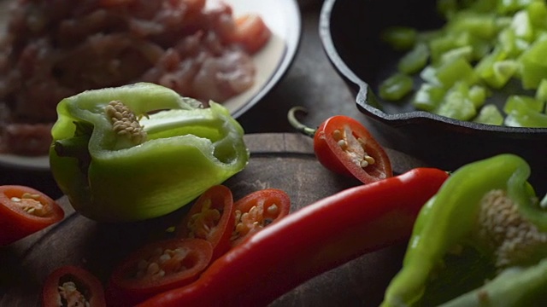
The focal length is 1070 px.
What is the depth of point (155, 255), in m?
0.469
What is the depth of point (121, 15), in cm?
64.7
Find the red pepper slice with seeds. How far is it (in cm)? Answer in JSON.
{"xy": [346, 147], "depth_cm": 50.0}
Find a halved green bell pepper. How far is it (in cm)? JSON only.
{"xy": [140, 151], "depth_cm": 46.7}
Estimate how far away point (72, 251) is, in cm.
49.8
